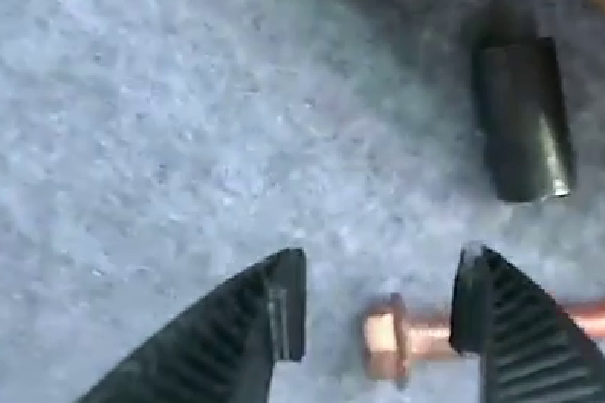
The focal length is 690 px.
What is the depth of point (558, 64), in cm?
15.6
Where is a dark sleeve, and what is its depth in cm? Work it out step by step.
Pixel: (523, 118)
Edges: (508, 41), (536, 199)
Span in the image = sqrt((536 - 508)^2 + (199 - 41)^2) = 160 px
Real span: about 3.5 cm
Depth = focal length * real span / span in the image = 690 * 3.5 / 160 = 15.1 cm
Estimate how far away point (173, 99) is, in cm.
16.1
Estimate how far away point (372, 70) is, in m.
0.163
